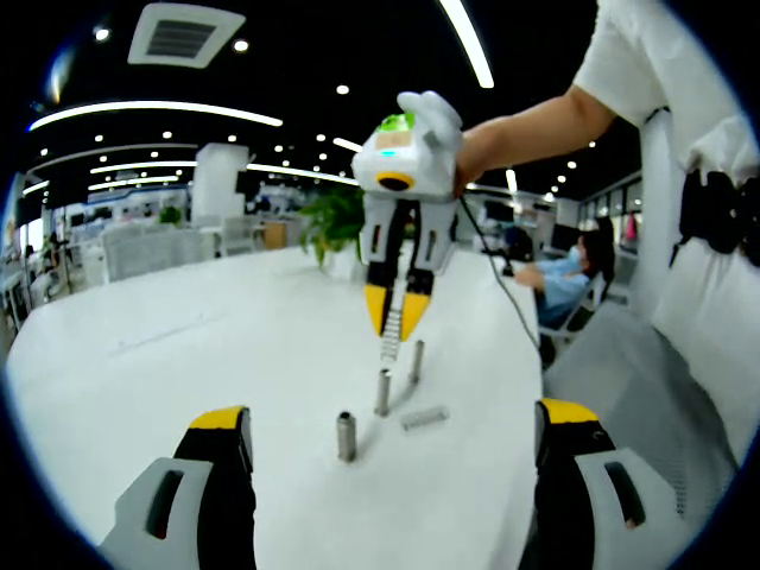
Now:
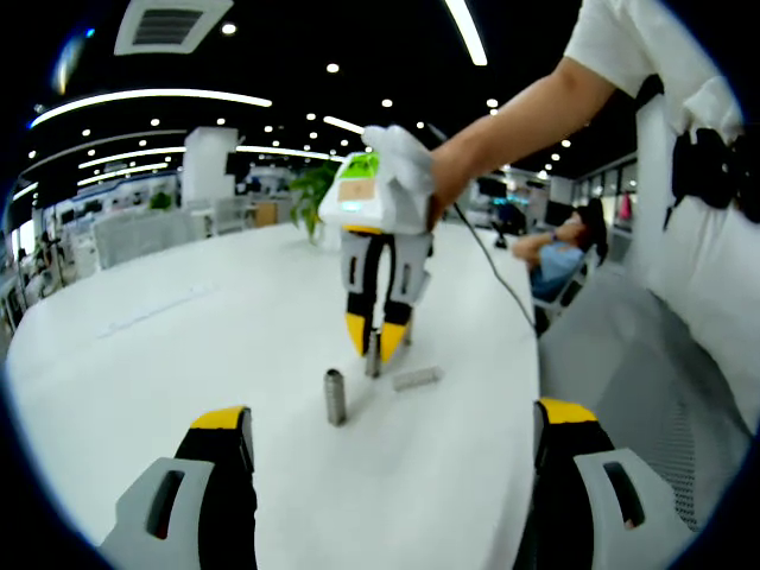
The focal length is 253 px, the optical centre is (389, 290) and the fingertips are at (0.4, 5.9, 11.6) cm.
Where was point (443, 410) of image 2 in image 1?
[449, 447]
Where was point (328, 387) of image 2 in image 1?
[339, 428]
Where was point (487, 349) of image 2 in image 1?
[493, 383]
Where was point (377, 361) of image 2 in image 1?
[385, 399]
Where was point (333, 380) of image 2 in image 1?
[344, 422]
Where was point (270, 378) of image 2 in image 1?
[280, 412]
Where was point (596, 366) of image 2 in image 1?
[598, 397]
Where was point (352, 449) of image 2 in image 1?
[360, 484]
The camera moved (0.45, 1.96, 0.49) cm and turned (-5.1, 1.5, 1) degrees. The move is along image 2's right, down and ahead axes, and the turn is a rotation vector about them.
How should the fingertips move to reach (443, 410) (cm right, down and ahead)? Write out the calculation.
Match in image 1: (449, 447)
Lens distortion: too large to triangulate
Depth by eye ≈ 22.1 cm
Right of the camera ≈ 5.3 cm
Down from the camera ≈ 11.6 cm
From the fingertips = (right, down, depth) − fingertips = (5.3, 11.6, 22.1) − (0.4, 5.9, 11.6) = (4.9, 5.7, 10.5) cm
Would closing now pinch that exact spot? no
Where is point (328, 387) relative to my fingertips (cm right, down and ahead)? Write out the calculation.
Match in image 1: (339, 428)
Lens distortion: too large to triangulate
Depth by eye ≈ 17.9 cm
Right of the camera ≈ -4.6 cm
Down from the camera ≈ 7.4 cm
From the fingertips = (right, down, depth) − fingertips = (-4.6, 7.4, 17.9) − (0.4, 5.9, 11.6) = (-5.0, 1.5, 6.3) cm
Would closing now pinch that exact spot? no
